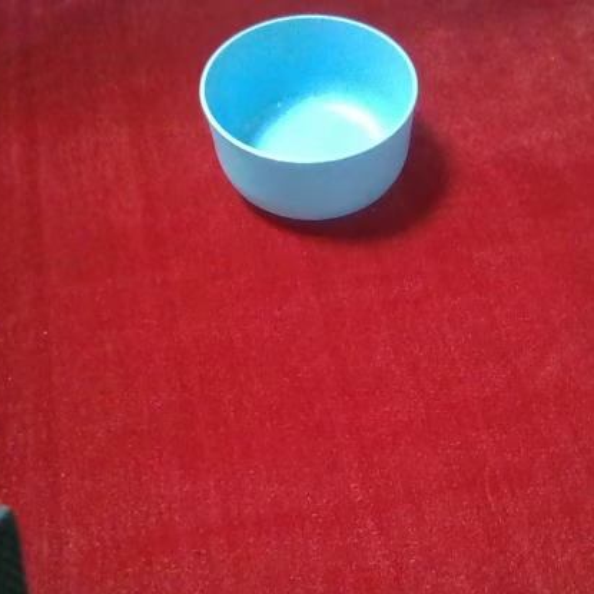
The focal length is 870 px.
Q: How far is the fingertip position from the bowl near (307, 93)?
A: 42.7 cm
